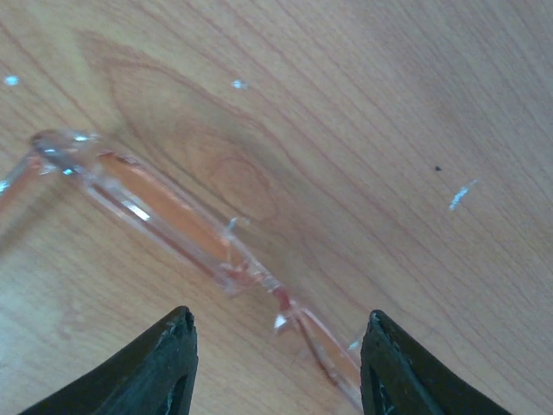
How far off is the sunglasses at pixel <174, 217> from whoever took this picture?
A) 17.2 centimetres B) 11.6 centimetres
B) 11.6 centimetres
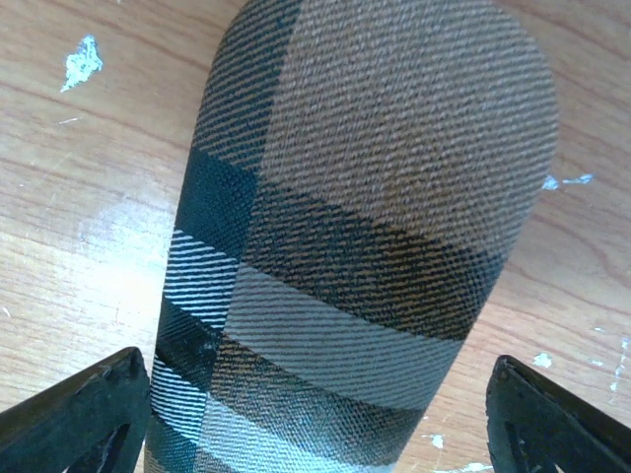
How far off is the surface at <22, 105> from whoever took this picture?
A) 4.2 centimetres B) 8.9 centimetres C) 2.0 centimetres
B) 8.9 centimetres
